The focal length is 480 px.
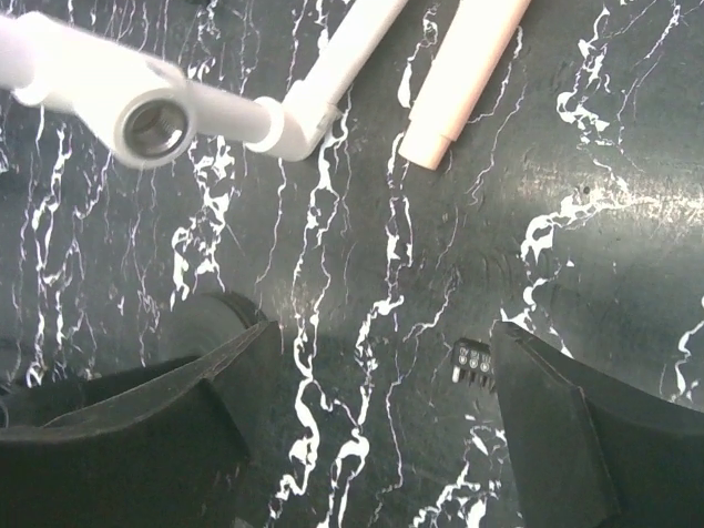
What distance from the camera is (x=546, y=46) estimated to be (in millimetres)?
257

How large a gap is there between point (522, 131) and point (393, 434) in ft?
0.670

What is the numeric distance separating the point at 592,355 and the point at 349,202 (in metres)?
0.177

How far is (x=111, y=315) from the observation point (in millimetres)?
462

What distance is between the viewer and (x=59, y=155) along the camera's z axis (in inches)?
19.64

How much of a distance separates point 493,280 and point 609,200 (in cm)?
7.5

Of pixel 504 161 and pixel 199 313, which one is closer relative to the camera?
pixel 504 161

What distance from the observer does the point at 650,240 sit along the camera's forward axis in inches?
9.16

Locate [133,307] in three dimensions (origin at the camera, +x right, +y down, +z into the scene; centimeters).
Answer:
(-19.4, 3.9, 44.5)

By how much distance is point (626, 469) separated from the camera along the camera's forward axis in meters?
0.061

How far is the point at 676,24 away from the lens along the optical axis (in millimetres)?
224

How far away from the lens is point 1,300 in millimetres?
565

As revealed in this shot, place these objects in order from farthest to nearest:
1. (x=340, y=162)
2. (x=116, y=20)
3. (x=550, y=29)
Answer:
(x=116, y=20) → (x=340, y=162) → (x=550, y=29)

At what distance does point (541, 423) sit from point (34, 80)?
0.684ft

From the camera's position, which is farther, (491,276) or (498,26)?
(491,276)

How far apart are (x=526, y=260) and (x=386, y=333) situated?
101mm

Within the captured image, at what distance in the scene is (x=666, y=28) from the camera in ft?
0.742

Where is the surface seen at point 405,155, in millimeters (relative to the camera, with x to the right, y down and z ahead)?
(31, -62, 276)

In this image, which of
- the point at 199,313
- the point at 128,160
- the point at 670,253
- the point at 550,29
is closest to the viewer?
the point at 128,160

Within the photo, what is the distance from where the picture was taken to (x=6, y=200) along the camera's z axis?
553 millimetres

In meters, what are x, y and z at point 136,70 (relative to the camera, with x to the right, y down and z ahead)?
(-0.084, -0.077, 0.197)

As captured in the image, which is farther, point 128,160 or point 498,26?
point 498,26

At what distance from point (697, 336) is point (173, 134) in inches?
10.36
